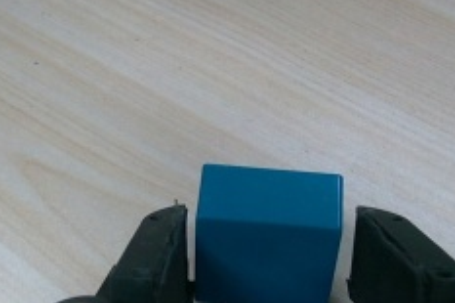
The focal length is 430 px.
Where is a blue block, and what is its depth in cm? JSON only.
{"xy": [270, 212], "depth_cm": 8.6}
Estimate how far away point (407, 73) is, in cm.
14.2
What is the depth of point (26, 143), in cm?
13.5
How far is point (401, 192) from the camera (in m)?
0.128
